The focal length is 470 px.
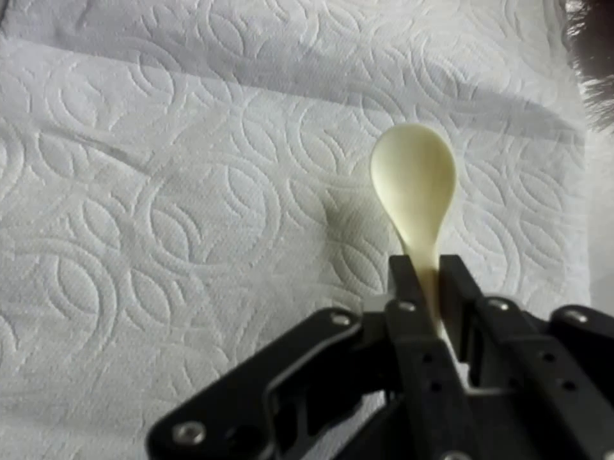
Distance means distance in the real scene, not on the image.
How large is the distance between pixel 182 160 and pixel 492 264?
14.3 centimetres

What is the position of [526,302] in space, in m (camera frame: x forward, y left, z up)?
(0.195, -0.095, -0.031)

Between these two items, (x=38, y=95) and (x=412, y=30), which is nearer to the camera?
(x=38, y=95)

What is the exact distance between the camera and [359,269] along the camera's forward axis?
19.6 cm

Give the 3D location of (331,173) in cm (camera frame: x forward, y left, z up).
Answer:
(21.2, -1.1, 2.6)

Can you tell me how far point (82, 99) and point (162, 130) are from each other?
38 mm

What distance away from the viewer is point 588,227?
0.698 feet

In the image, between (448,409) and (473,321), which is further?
(473,321)

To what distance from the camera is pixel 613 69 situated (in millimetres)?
251

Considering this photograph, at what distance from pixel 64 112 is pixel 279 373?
170 millimetres

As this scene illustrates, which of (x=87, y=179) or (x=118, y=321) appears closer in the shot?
(x=118, y=321)

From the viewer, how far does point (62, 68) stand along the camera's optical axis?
0.727 ft

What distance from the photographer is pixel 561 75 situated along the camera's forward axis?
24.6 cm

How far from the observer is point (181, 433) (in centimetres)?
8.6

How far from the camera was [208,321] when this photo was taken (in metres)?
0.183

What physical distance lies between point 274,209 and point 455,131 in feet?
0.324

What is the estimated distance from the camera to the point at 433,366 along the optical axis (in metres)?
0.093
